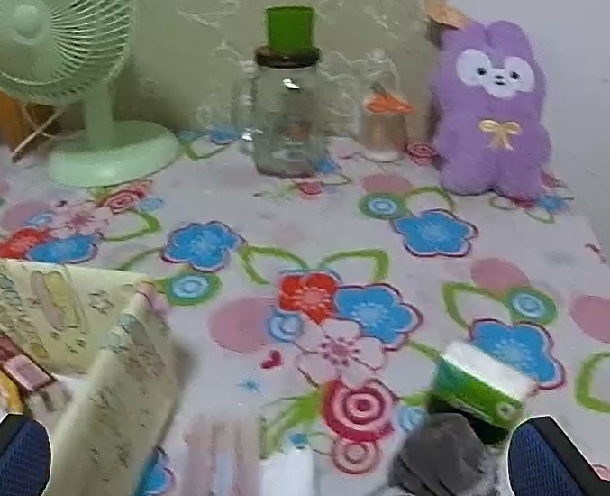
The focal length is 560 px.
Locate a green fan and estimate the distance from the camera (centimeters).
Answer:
[48, 15], 45.8 centimeters

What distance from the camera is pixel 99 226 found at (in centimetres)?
52.9

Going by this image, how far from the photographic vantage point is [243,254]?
0.488m

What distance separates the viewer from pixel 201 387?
356 millimetres

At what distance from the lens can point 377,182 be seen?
0.612 meters

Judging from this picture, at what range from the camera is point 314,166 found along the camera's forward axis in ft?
2.050

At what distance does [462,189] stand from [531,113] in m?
0.120

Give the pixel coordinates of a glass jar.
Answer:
(286, 114)

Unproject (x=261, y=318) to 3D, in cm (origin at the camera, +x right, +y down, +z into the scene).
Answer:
(-3.2, 5.3, 41.6)

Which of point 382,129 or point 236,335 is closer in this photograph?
point 236,335

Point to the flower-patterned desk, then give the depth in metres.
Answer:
[371,223], 0.535 metres

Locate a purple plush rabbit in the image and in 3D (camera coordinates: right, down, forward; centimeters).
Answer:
[493,124], at (20.3, -13.4, 56.5)

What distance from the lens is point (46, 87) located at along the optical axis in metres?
0.520

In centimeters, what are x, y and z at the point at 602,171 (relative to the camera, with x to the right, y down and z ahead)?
(42.4, -11.0, 70.5)

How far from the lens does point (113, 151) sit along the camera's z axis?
25.20 inches

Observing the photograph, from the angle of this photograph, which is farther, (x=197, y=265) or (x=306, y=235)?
(x=306, y=235)

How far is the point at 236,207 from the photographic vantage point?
0.562 meters

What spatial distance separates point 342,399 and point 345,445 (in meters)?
0.037

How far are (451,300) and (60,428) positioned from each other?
1.049 feet

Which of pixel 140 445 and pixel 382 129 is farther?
pixel 382 129

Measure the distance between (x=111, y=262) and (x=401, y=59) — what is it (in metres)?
0.436
